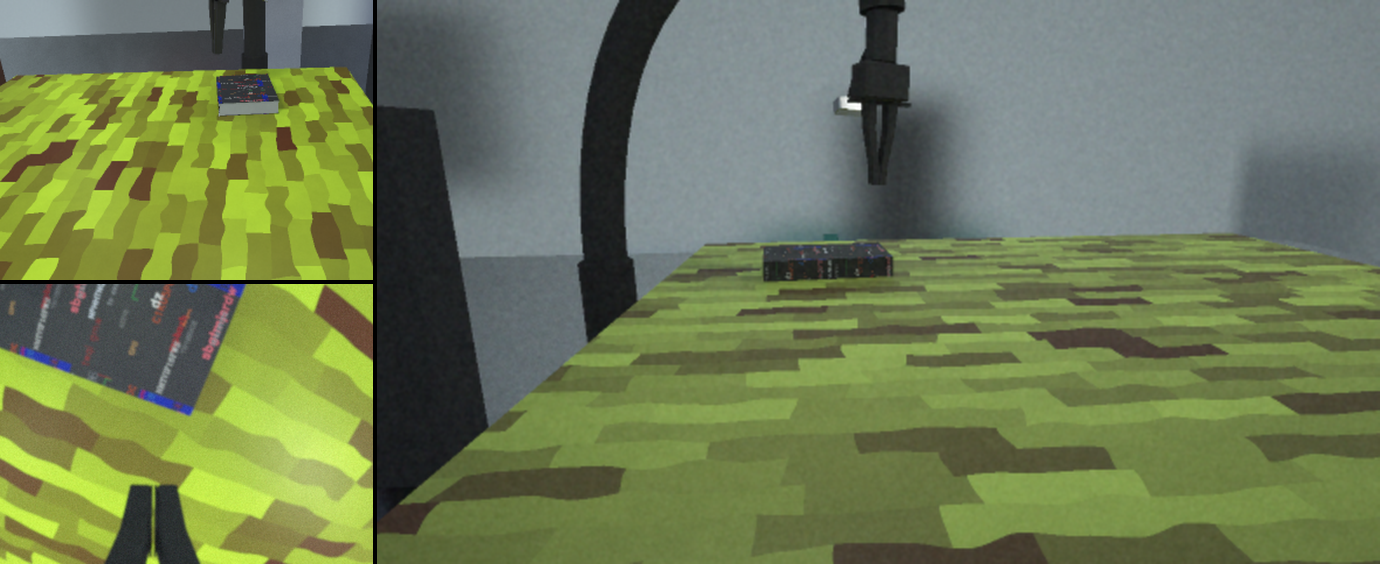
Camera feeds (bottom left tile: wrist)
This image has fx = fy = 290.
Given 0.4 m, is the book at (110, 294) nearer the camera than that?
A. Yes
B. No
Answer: A
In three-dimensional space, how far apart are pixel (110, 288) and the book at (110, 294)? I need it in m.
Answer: 0.006 m.
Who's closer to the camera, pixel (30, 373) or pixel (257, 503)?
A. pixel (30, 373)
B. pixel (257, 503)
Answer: A
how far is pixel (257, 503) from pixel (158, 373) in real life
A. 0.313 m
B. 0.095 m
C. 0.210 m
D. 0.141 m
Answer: C
